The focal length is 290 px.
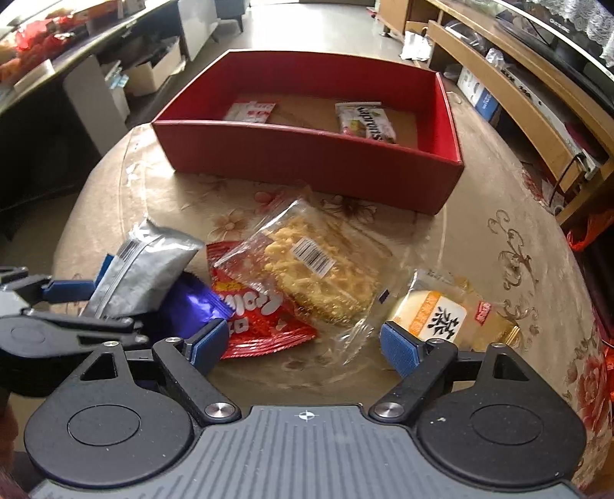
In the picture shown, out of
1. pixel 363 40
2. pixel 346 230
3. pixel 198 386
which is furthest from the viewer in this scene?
pixel 363 40

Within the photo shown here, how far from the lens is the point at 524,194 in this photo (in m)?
0.262

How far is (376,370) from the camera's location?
0.189 metres

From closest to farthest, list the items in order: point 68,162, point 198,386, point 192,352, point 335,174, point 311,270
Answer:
point 198,386 < point 192,352 < point 311,270 < point 335,174 < point 68,162

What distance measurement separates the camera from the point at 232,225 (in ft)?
0.797

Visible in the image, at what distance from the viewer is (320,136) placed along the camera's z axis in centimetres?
19.9

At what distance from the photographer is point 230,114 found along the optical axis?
30.7 cm

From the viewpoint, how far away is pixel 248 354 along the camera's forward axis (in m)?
0.179

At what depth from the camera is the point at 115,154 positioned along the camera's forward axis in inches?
11.79

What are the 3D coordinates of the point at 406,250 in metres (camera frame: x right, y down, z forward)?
(0.084, -0.008, 0.231)

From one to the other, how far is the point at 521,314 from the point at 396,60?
1269 millimetres

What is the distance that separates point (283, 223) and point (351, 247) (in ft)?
0.160

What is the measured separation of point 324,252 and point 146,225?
144mm

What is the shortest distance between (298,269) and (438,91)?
0.259 meters

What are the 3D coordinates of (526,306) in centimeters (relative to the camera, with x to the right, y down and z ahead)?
(20.3, 4.2, 20.5)

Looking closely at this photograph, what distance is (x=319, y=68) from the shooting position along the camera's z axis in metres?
0.299

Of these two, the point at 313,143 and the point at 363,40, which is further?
the point at 363,40

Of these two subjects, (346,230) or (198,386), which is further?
(346,230)

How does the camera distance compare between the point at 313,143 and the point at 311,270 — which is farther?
the point at 313,143

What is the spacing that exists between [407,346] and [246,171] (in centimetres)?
21.2

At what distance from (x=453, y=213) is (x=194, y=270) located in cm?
24.1

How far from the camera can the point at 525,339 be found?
0.191 metres

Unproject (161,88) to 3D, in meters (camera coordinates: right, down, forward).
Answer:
(-0.421, -0.500, 0.646)
